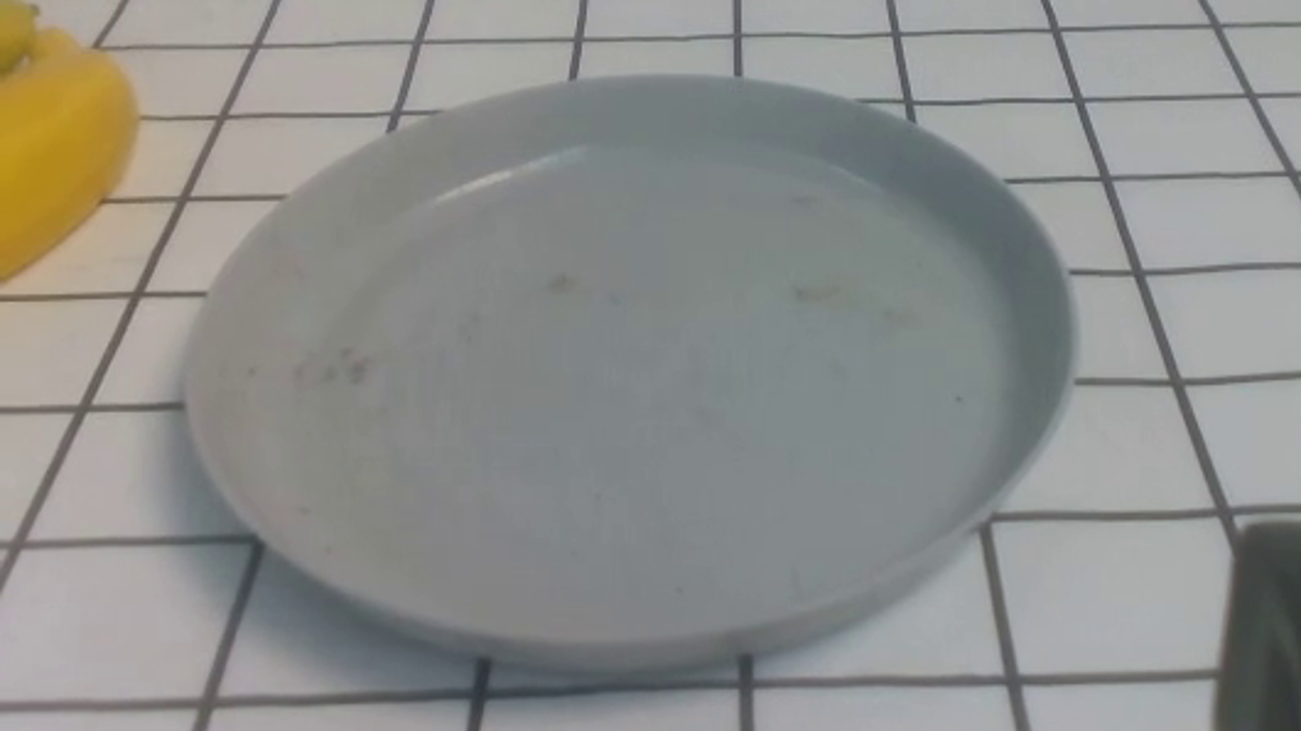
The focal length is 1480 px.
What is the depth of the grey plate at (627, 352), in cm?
31.1
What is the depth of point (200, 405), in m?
0.309
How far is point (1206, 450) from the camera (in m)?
0.324
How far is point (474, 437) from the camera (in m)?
0.324
